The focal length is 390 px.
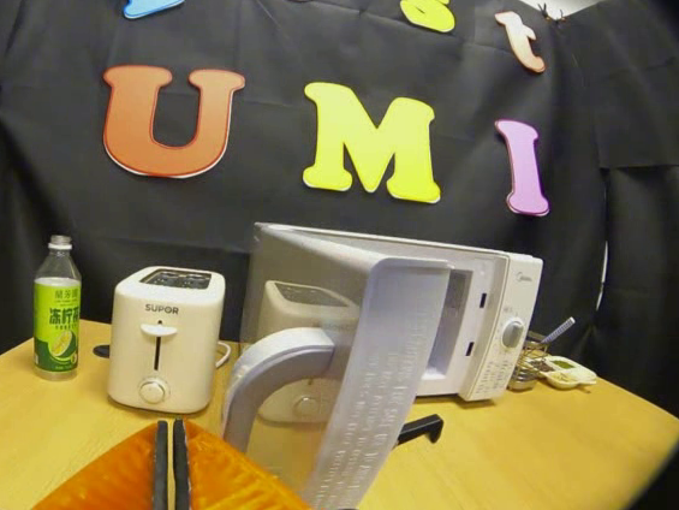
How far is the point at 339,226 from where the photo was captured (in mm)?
823

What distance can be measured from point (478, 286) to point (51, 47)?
102.4 cm

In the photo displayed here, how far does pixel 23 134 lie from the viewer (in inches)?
23.03

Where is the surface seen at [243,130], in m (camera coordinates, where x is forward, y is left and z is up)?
(0.753, 0.186, 0.298)

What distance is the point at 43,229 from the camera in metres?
0.631

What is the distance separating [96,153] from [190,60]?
1.059 feet

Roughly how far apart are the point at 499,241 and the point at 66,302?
943 mm

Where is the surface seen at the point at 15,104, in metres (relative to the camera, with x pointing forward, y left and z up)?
(0.569, 0.682, 0.412)

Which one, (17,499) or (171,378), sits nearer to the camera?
(17,499)

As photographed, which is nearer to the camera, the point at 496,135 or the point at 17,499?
the point at 17,499

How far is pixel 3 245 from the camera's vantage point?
1.940 ft

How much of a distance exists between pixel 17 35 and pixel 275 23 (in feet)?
2.145

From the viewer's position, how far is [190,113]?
716 millimetres

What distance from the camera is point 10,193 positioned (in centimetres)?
59.3

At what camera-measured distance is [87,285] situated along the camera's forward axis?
2.171 feet

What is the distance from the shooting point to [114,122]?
66.1cm

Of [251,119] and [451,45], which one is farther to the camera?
[451,45]

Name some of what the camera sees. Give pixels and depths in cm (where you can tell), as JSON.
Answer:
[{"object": "green-labelled bottle", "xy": [55, 310], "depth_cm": 34.9}, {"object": "white toaster", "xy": [165, 336], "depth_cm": 34.4}, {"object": "microwave door", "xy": [380, 359]}]
